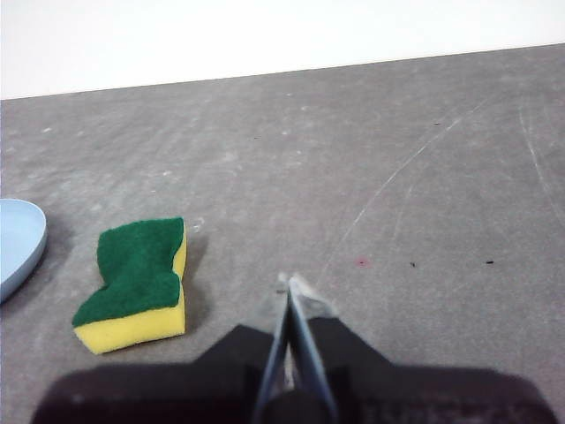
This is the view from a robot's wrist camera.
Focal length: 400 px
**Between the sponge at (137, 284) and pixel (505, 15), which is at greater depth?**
pixel (505, 15)

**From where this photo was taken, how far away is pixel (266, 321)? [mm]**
97 millimetres

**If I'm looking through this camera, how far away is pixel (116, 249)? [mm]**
299 millimetres

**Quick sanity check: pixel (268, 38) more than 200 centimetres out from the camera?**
no

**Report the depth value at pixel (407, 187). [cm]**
37.7 centimetres

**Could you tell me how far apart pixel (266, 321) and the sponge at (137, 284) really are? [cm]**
19.4 centimetres

